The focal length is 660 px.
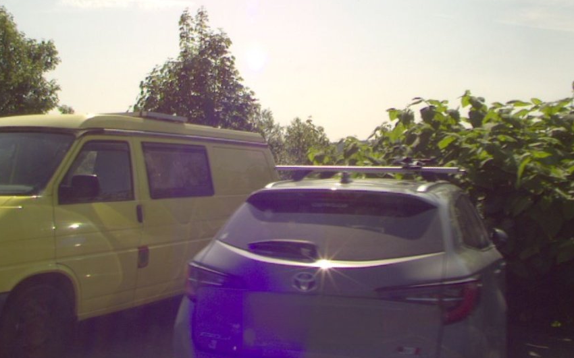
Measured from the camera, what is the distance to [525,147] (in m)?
7.68

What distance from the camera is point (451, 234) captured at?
3385 millimetres

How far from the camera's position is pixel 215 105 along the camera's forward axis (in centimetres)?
1386

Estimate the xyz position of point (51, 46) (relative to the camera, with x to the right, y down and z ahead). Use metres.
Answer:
(-9.50, -5.16, 26.01)

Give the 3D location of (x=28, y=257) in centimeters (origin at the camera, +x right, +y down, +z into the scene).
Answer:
(-187, 55, 471)

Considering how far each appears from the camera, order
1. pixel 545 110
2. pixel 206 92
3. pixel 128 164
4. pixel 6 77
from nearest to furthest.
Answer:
1. pixel 128 164
2. pixel 545 110
3. pixel 206 92
4. pixel 6 77

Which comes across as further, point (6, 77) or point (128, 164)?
point (6, 77)

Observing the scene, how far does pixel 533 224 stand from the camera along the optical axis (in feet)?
23.0

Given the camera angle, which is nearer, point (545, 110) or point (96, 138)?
point (96, 138)

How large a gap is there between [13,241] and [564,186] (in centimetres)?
539

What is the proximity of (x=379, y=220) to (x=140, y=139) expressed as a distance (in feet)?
10.7

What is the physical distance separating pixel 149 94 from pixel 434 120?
7447 millimetres

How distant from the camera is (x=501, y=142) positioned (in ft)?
24.9

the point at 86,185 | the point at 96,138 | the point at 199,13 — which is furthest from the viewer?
the point at 199,13

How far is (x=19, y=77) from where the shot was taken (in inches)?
984

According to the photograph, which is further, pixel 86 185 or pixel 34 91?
pixel 34 91

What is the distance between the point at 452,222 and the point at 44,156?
178 inches

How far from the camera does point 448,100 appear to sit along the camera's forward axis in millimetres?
8640

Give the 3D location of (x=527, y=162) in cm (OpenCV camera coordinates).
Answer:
(232, -16, 658)

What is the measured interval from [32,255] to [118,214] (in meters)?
0.98

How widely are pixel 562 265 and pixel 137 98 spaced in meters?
10.1

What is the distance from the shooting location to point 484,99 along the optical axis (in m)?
8.43

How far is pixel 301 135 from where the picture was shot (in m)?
15.3
